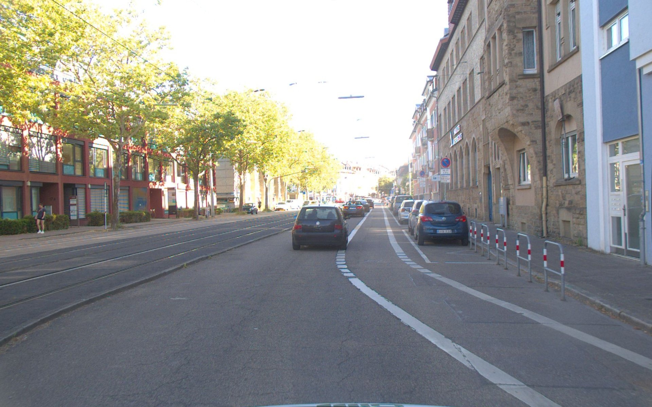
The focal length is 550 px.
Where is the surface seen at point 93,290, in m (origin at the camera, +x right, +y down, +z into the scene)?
(-3.87, 1.41, 8.95)

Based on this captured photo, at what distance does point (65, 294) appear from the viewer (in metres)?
8.65

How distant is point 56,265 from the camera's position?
13.1 metres

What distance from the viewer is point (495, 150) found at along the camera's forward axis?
90.1 ft

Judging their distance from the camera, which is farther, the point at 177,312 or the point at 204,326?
the point at 177,312

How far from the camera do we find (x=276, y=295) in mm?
8749

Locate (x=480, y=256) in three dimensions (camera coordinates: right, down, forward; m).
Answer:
(3.94, 1.43, 14.53)

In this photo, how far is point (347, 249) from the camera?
1673 cm

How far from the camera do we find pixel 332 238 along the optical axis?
16147 mm

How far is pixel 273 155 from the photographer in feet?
230

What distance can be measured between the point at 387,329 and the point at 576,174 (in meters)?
12.7

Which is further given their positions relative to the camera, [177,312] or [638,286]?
[638,286]

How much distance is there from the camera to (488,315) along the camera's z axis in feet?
23.9

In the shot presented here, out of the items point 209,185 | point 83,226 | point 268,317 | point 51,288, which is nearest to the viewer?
point 268,317

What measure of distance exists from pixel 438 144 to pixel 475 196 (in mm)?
19548

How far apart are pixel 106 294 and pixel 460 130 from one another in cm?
3313

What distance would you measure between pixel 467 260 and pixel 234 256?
6.12 metres

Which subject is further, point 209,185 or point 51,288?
point 209,185

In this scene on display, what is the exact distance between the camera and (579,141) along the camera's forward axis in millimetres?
15759

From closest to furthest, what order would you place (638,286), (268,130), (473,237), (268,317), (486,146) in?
(268,317)
(638,286)
(473,237)
(486,146)
(268,130)

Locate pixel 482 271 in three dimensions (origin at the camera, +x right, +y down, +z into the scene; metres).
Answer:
(3.24, 1.45, 11.76)

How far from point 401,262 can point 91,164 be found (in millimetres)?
36773

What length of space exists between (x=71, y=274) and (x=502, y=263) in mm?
9475
